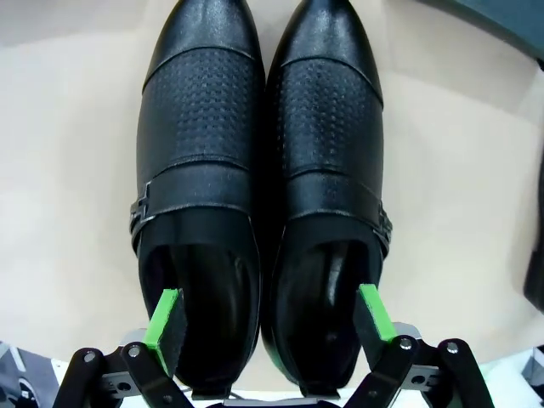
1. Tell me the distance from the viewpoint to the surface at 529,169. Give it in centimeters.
Approximately 25.7 centimeters.
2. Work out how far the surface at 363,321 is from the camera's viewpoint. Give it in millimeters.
Approximately 120 millimeters.
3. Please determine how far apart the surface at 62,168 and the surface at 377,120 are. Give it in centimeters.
Approximately 24.5 centimeters.
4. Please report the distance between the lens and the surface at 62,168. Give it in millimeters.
Approximately 213 millimeters.
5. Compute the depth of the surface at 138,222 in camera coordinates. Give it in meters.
Approximately 0.149 meters.
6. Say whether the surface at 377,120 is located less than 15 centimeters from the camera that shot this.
No.
